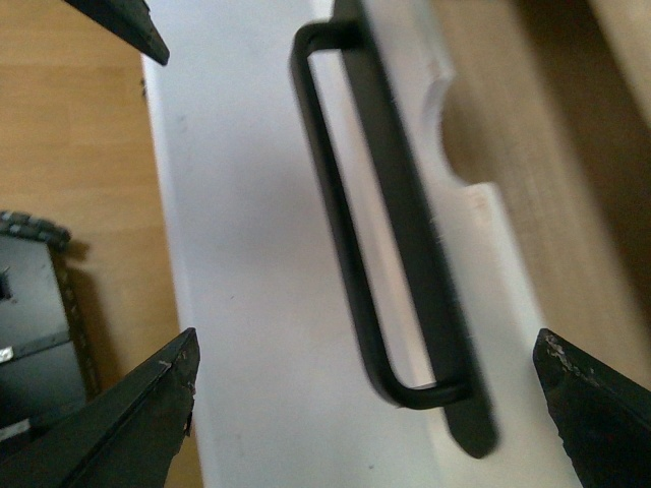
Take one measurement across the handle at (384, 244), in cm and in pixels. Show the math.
Physical size ≈ 16.8 cm
Edges: (316, 23), (434, 406)
Apparent size = √((434 − 316)² + (406 − 23)²) = 401 px
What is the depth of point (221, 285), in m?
0.298
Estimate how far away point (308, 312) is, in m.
0.310
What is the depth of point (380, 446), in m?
0.294
